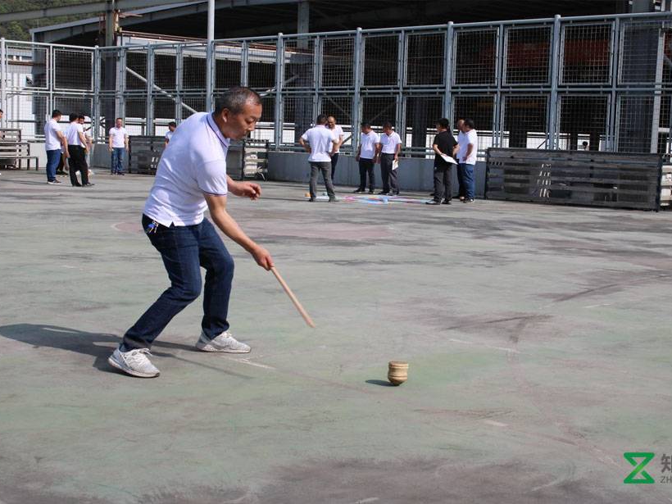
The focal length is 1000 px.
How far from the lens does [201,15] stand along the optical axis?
42313mm

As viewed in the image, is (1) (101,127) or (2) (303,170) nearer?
(2) (303,170)

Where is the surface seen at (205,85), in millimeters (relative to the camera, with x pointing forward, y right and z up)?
(32563, -4242, 5401)

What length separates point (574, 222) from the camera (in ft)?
56.6

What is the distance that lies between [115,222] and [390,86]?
1384 centimetres

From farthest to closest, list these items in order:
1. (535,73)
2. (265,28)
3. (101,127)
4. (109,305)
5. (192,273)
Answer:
(265,28), (101,127), (535,73), (109,305), (192,273)

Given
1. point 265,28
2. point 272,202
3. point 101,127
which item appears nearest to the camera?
point 272,202

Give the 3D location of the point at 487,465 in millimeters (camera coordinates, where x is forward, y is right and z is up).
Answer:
(4265, 647, -915)

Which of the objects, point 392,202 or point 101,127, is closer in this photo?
point 392,202

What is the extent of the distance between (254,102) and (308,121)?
24.1 meters

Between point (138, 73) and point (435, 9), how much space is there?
36.0 feet

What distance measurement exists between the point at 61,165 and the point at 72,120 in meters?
10.3

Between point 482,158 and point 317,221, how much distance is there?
11.2 metres

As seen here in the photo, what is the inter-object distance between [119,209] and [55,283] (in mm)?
8587

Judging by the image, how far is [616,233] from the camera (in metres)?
15.4

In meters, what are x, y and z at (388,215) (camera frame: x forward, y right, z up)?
(17.59, 0.93, 0.65)

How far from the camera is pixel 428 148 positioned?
85.5 feet

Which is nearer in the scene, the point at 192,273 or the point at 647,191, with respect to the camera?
the point at 192,273

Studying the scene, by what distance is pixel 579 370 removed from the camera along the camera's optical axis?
242 inches

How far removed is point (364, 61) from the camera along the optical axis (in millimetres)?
27568

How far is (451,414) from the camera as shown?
5083 mm

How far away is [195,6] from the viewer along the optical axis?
1591 inches

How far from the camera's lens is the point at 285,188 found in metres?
26.0
